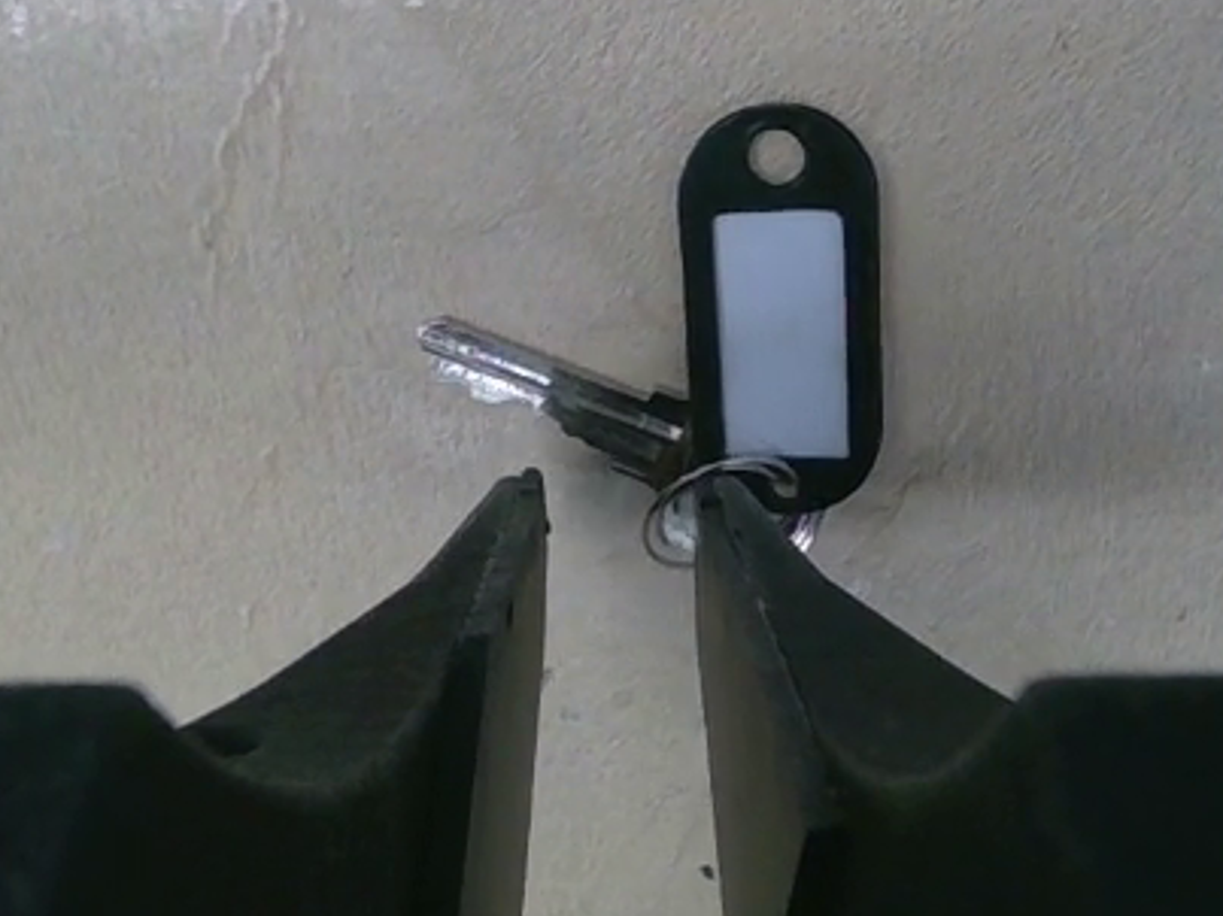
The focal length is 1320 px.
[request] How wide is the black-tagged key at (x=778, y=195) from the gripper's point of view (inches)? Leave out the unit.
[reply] 0.9
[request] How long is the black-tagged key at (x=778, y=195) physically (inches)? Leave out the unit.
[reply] 1.9
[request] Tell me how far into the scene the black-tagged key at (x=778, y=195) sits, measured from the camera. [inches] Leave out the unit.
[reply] 5.7
